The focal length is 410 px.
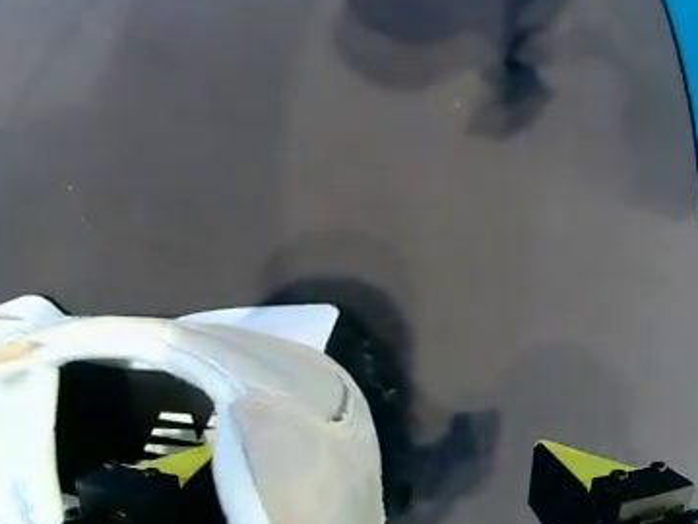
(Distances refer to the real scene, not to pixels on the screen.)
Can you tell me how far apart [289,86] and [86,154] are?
4.50 inches

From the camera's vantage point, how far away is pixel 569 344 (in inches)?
6.77

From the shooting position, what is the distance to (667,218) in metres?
0.182

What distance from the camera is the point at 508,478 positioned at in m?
0.163

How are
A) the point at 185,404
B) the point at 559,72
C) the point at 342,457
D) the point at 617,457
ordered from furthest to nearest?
1. the point at 559,72
2. the point at 617,457
3. the point at 185,404
4. the point at 342,457

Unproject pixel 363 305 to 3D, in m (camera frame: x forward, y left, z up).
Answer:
(0.173, -0.006, -0.019)

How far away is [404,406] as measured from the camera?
16.8 cm

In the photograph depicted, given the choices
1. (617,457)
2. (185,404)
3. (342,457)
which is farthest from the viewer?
(617,457)

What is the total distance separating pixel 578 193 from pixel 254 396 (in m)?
0.183

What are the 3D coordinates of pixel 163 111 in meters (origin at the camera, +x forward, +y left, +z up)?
(0.184, 0.095, 0.078)

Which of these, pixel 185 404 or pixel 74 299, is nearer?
pixel 185 404

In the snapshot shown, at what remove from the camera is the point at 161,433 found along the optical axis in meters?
0.124

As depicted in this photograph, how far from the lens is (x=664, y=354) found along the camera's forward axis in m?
0.172

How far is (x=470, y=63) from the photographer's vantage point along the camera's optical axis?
0.191 m

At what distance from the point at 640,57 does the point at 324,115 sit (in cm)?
21.5

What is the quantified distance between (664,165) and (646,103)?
42mm

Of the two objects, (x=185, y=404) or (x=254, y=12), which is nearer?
(x=185, y=404)

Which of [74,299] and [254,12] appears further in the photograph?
[254,12]

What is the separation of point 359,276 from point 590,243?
116 mm

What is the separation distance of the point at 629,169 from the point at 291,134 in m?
0.181

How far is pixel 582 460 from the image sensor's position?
0.255ft

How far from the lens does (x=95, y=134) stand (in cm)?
18.2

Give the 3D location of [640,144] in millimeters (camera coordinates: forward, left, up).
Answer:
(187, -167, 74)
